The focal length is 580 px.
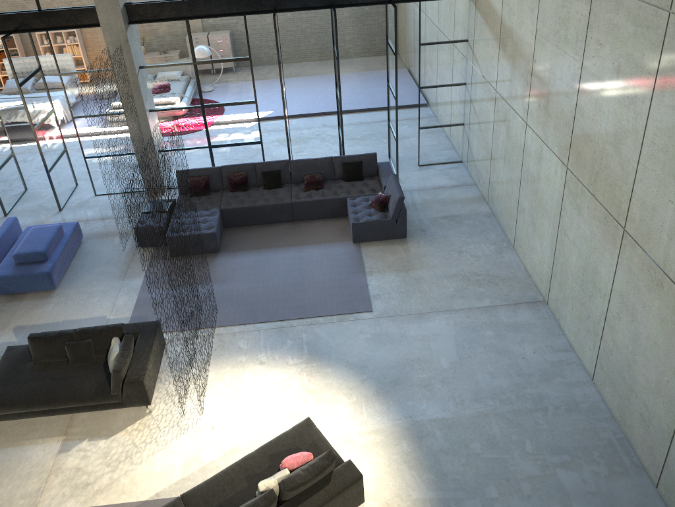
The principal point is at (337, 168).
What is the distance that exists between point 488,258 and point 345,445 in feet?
13.4

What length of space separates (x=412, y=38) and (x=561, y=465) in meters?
12.5

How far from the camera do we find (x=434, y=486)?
6125 mm

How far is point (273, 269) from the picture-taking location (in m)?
9.56

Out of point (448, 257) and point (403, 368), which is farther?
point (448, 257)

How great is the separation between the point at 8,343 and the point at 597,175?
8325 millimetres

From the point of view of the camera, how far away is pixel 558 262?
789 cm

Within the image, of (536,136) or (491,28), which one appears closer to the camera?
(536,136)

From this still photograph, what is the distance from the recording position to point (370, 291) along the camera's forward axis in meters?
8.94

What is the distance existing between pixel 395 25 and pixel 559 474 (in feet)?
24.1

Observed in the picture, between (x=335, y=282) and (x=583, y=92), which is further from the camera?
(x=335, y=282)

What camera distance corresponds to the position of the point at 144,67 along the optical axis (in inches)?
430

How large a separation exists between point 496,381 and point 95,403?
194 inches

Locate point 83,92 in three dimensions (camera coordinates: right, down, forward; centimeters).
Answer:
(-487, -147, 1108)

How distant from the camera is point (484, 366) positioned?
7503 millimetres

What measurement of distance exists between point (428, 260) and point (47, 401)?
5754 mm

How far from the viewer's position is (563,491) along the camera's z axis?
600 cm

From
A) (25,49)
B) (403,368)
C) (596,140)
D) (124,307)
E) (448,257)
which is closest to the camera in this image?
(596,140)

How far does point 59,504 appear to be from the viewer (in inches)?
244

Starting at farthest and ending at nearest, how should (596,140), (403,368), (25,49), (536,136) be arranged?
1. (25,49)
2. (536,136)
3. (403,368)
4. (596,140)

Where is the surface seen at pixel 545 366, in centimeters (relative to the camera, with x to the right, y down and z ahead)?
(268, 254, 746)

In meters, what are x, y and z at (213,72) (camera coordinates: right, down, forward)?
(-2.39, -1.84, 11.11)

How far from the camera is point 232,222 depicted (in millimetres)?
10664
